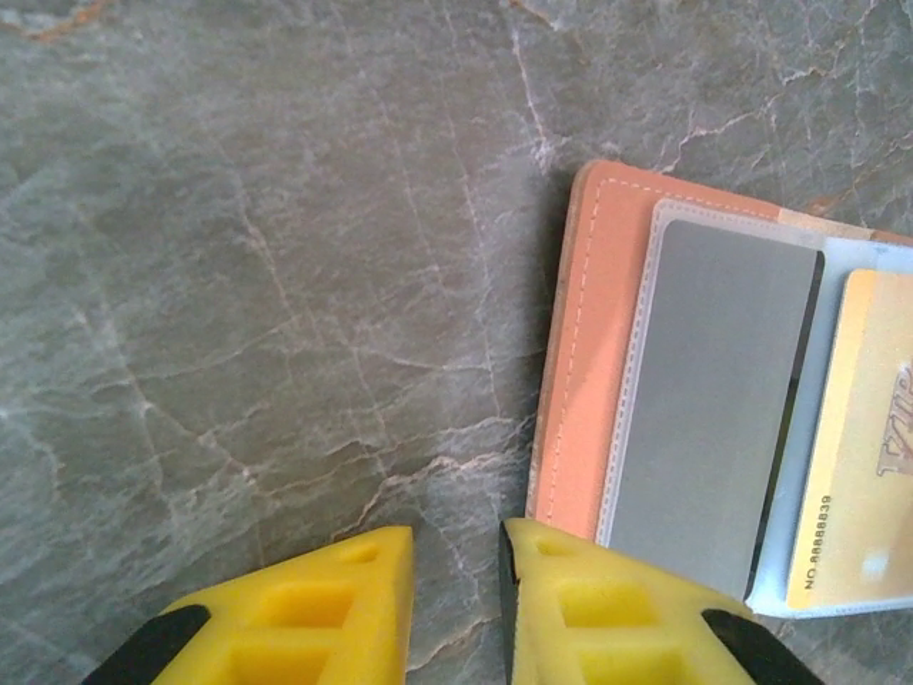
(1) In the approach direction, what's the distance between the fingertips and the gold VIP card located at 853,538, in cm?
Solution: 3.9
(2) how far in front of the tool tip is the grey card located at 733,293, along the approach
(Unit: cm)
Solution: 3.7
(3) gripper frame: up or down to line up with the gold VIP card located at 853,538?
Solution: down
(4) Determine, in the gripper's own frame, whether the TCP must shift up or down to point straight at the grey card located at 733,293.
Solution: up
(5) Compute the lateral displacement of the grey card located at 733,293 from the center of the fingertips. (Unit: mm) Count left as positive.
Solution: -55
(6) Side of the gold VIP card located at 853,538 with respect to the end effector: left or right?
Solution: right
